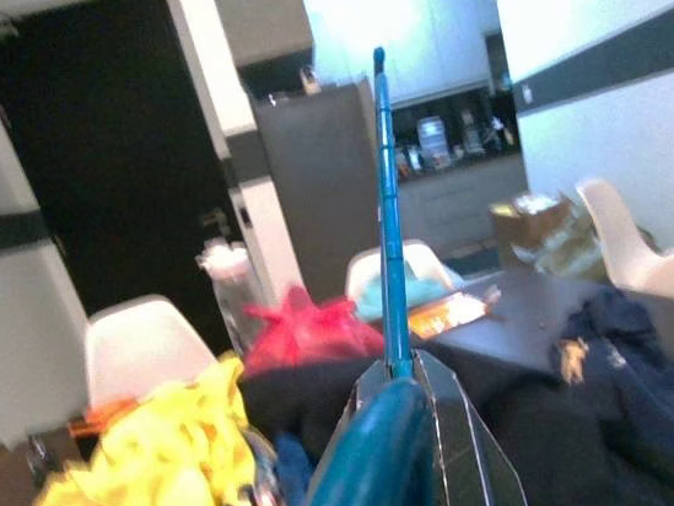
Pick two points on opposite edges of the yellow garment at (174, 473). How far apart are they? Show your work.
Actual size ≈ 13.8 cm
Opposite edges: (64, 473), (253, 473)
Size in pixels = 253 - 64 = 189 px
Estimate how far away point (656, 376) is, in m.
0.455
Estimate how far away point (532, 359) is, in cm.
62.5
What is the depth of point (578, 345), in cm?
53.1
